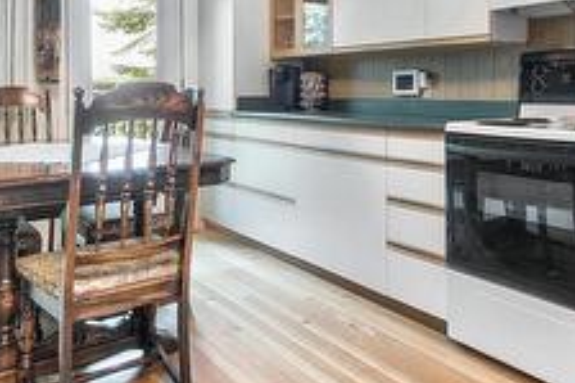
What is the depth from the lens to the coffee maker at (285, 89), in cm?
412.9
